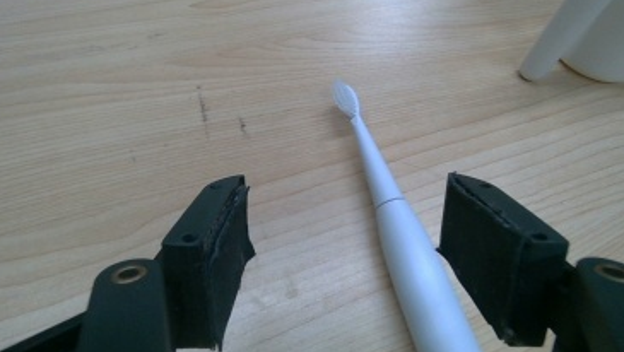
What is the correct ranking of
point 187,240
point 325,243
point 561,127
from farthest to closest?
point 561,127, point 325,243, point 187,240

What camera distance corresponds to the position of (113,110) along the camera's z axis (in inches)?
8.66

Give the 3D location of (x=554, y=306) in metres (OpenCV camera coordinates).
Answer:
(0.047, 0.025, 0.071)

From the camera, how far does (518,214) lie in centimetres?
7.8

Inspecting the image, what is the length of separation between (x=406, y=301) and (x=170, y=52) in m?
0.21

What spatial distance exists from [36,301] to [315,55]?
0.686 feet

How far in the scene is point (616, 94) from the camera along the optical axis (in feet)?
0.84

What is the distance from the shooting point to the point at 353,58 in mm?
257

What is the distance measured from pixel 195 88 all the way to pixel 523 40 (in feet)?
0.80

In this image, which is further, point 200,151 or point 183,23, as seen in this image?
point 183,23

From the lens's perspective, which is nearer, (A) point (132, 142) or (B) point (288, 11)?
(A) point (132, 142)

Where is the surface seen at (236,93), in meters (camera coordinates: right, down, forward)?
(-0.047, -0.052, 0.233)

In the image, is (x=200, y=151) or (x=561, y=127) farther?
(x=561, y=127)

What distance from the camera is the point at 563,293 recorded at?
69 mm

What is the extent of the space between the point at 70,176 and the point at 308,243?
0.13m

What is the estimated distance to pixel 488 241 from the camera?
81mm

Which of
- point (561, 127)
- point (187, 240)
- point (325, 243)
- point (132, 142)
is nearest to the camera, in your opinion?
point (187, 240)

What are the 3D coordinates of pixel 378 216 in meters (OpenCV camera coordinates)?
(0.033, 0.020, 0.183)

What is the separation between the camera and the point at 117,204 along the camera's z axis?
0.623 feet

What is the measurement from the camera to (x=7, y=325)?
0.16 m

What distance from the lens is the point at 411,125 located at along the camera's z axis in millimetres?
231

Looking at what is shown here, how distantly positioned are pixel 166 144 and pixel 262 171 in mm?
58

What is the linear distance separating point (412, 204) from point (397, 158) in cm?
3.0
